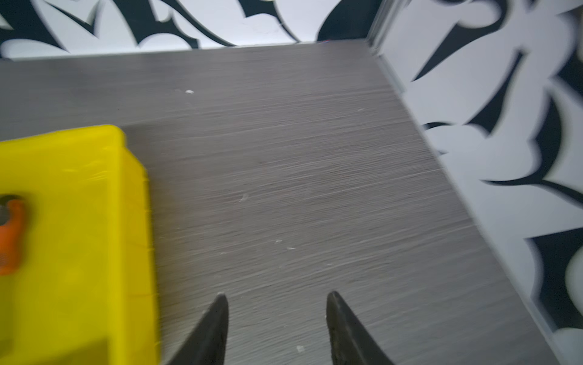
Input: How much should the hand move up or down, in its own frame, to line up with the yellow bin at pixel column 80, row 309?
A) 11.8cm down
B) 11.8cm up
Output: A
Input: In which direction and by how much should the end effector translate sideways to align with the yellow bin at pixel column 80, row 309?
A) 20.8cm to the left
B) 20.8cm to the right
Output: A
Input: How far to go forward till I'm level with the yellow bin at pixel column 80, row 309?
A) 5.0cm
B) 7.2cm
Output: B
